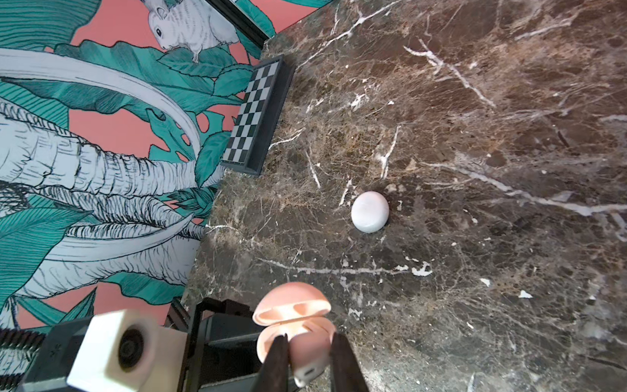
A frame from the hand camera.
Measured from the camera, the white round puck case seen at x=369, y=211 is 0.32m away.
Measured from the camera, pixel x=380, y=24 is 0.43m away.
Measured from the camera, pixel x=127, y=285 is 0.59m away.
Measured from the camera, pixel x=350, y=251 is 0.34m away.
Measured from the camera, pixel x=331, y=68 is 0.49m away.
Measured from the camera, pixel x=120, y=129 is 0.56m away.
